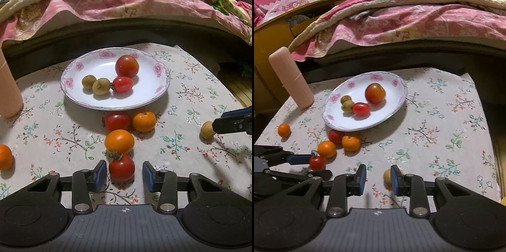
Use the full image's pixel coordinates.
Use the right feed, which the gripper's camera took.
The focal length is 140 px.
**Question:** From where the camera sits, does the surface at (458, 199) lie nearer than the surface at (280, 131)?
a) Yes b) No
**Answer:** a) Yes

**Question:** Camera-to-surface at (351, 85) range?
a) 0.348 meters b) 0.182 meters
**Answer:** a) 0.348 meters

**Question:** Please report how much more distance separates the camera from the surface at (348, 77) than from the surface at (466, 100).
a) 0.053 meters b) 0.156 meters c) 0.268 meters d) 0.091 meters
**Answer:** b) 0.156 meters

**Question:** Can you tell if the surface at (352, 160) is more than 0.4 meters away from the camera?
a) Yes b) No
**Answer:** b) No

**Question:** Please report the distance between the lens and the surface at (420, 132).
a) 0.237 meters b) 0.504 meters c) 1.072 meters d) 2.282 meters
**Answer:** a) 0.237 meters

